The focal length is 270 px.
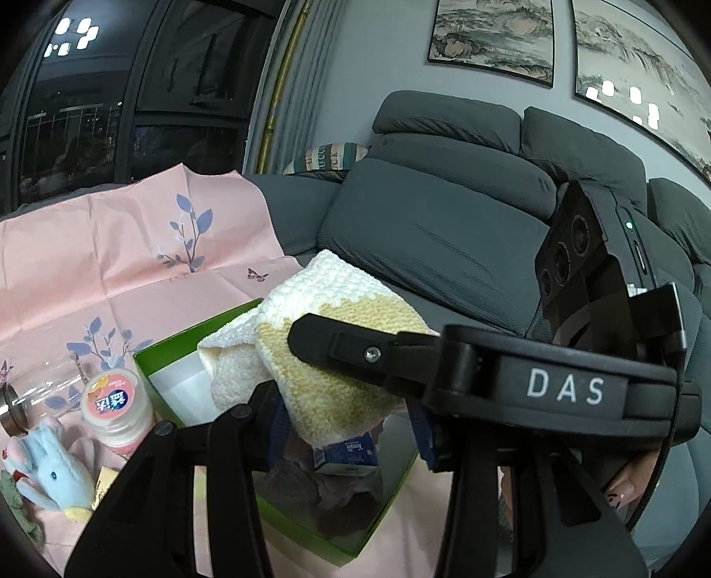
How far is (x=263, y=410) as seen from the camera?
81 millimetres

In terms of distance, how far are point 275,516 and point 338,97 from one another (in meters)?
1.587

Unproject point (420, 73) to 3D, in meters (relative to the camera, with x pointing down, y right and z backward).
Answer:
(-1.036, 0.301, -0.962)

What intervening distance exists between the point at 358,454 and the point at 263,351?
15.4 cm

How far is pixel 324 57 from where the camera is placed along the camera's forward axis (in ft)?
3.456

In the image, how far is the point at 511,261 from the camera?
25.02 inches

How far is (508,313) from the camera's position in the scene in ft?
2.049

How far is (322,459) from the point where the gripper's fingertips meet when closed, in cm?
11.7

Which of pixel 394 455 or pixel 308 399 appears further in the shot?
pixel 394 455

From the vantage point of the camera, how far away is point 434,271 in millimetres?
678

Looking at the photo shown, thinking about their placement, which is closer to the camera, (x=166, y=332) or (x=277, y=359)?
(x=277, y=359)

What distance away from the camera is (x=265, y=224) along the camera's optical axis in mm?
706

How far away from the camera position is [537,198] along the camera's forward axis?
68.0 centimetres

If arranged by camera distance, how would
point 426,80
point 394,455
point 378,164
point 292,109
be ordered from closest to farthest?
point 394,455, point 378,164, point 426,80, point 292,109

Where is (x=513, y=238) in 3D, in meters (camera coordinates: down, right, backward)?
(-0.145, 0.431, -0.653)

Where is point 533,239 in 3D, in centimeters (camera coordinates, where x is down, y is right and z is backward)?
(-14.6, 49.9, -64.3)

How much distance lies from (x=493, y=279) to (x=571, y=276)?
592 mm

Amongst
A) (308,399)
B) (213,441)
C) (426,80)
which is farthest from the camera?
(426,80)

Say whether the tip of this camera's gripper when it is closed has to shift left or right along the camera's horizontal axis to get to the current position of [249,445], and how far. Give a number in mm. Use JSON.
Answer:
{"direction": "left", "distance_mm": 31}

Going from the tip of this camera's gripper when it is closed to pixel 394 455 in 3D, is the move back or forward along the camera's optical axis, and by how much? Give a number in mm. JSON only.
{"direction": "forward", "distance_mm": 127}

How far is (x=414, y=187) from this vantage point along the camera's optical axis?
77.2 cm

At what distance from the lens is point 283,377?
0.317 feet

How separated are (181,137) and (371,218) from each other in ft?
3.329

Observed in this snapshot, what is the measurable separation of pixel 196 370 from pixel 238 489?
1.007ft

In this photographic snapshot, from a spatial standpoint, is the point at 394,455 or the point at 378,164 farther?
the point at 378,164

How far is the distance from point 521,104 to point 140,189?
4.504 ft

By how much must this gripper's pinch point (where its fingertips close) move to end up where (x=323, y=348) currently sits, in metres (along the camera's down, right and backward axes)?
(-0.015, -0.011, 0.037)
